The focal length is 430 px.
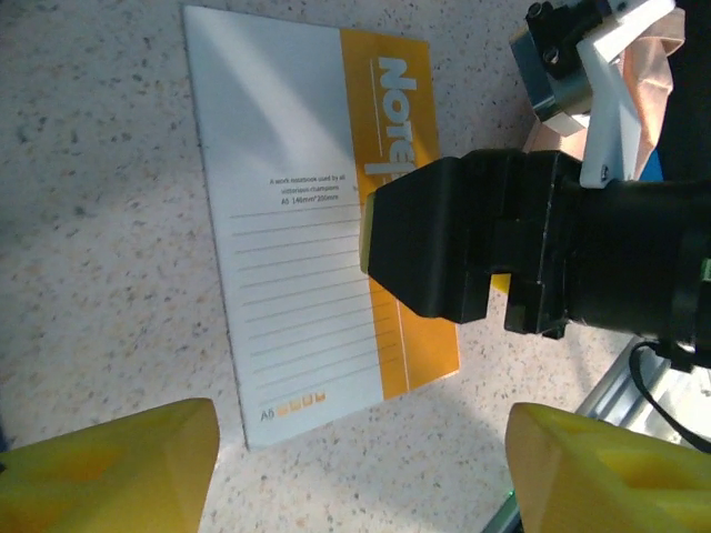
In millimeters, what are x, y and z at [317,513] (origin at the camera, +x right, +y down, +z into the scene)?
(-20, 129, 223)

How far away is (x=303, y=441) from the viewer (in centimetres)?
21.8

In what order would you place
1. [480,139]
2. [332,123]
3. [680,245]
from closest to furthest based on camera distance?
[680,245], [332,123], [480,139]

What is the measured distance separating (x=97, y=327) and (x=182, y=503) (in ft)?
0.38

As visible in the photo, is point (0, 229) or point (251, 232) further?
point (251, 232)

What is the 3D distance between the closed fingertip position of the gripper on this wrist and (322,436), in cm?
14.3

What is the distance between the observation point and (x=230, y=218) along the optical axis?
0.643ft

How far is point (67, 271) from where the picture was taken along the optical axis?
163mm

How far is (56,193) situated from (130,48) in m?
0.07

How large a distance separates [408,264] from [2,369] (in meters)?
0.15

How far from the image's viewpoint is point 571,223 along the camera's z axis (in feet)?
0.49

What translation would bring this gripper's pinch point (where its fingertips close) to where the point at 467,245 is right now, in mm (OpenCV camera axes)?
(40, -42, 66)

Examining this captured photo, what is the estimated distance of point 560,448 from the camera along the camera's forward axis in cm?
7.0

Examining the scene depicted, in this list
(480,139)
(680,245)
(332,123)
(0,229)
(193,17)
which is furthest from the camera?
(480,139)

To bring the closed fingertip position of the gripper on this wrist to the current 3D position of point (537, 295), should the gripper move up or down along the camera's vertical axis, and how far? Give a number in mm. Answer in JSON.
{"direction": "up", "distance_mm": 24}

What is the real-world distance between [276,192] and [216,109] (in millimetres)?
45

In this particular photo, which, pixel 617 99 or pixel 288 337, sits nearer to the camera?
pixel 617 99

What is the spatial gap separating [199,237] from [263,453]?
0.11 metres

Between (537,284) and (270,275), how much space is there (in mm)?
119

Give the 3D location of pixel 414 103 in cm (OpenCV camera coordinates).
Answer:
(3.5, -9.4, 25.1)

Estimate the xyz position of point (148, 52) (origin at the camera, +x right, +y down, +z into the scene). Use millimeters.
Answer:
(-85, -88, 176)

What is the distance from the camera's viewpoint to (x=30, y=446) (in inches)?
2.76

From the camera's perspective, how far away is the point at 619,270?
14.0 centimetres

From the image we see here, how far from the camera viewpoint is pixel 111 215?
171 millimetres

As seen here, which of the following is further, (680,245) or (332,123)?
(332,123)

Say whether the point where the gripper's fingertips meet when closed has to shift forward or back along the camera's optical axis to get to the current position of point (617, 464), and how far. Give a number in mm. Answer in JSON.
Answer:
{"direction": "back", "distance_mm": 22}

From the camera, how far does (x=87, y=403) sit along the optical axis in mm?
168
